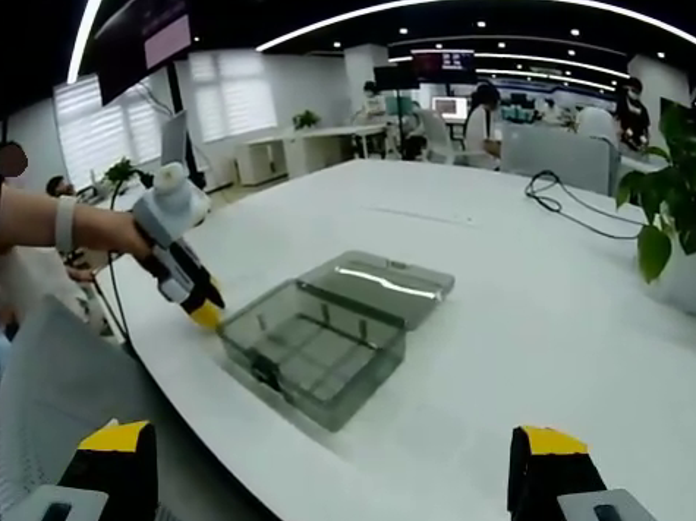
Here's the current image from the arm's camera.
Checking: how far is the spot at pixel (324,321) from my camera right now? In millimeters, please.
approximately 355mm

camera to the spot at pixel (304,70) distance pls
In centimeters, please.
approximately 524.2cm

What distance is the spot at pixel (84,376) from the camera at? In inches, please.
approximately 7.3in

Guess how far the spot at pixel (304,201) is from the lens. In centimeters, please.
approximately 85.2cm

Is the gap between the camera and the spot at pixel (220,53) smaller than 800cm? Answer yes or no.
yes

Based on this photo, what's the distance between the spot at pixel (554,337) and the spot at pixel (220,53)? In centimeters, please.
approximately 577.0cm

